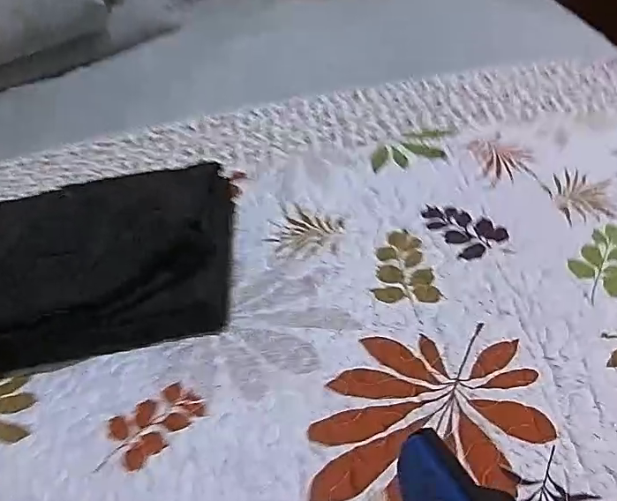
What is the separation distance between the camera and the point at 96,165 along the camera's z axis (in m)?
0.775

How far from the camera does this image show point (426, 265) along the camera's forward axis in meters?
0.478

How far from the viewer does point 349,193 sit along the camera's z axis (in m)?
0.589

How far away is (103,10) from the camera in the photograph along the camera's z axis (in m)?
1.115

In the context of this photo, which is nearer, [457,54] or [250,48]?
[457,54]

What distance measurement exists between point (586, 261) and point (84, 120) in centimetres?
85.6

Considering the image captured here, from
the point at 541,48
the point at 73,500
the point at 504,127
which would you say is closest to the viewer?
the point at 73,500

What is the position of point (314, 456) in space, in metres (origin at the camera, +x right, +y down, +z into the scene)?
(0.008, 0.139, 0.352)

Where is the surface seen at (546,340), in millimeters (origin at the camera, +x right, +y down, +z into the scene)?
(188, 65, 389)

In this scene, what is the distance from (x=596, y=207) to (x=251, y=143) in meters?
0.451

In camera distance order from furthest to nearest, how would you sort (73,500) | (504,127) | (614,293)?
(504,127) → (614,293) → (73,500)

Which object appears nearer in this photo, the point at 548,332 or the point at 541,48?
the point at 548,332

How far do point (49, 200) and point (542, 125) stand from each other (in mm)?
600

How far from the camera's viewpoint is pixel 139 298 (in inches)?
17.78

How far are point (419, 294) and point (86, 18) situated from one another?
1.049 meters

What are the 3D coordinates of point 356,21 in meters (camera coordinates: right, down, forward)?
(0.117, -0.471, 1.060)

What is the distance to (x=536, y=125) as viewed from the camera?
63.1 cm

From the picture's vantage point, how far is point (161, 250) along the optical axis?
463 mm

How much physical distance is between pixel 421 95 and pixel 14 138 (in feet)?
2.468

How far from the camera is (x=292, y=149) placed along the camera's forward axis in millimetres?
690

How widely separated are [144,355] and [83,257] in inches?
4.38

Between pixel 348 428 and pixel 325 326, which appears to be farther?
pixel 325 326

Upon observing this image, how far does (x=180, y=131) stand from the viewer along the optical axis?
805 mm
